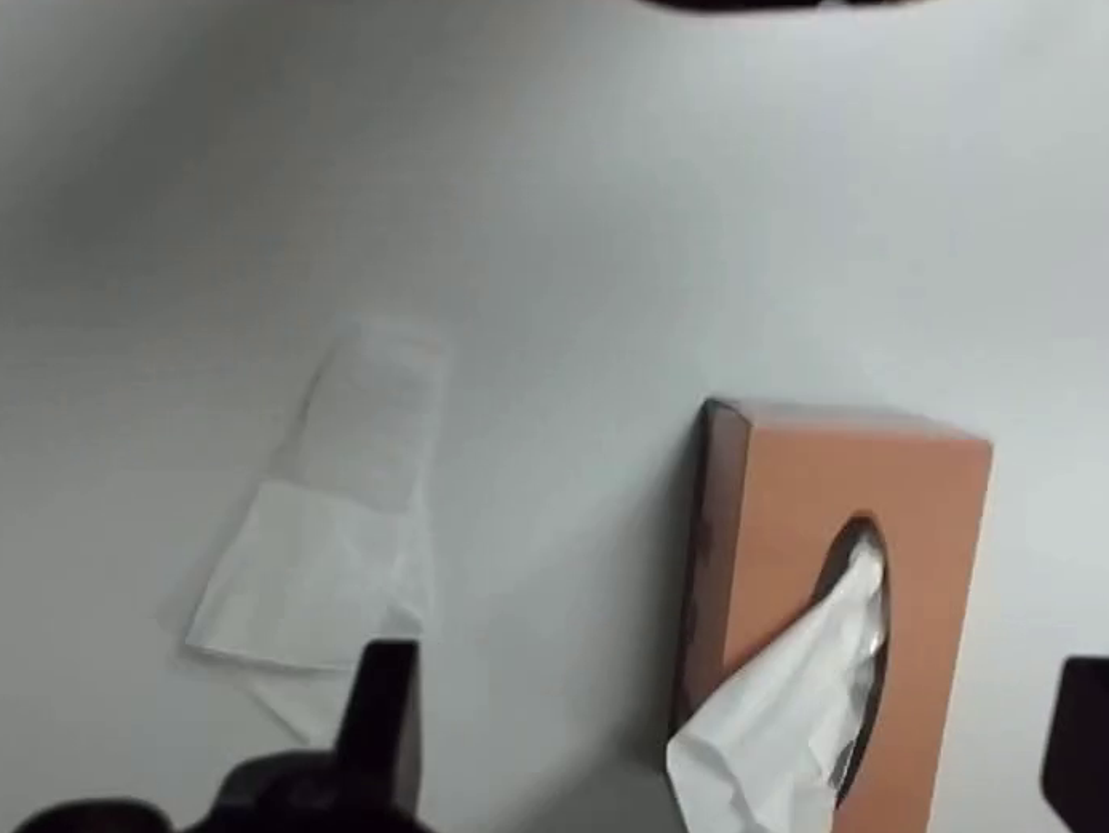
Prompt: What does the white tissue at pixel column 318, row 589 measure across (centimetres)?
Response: 10.9 centimetres

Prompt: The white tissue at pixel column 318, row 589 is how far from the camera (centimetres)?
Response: 67.5 centimetres

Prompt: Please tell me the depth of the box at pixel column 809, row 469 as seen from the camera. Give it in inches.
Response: 21.5 inches

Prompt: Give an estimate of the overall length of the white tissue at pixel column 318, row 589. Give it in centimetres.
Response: 22.8 centimetres

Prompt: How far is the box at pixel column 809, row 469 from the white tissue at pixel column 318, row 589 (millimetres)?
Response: 288 millimetres

